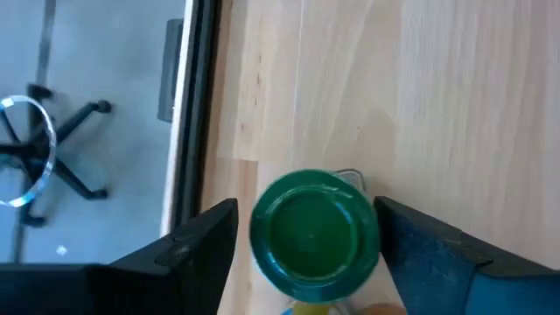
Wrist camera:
**Question:** gap between jaw tips and the green-lidded jar at [313, 229]?
**Answer:** About 18 millimetres straight-line.

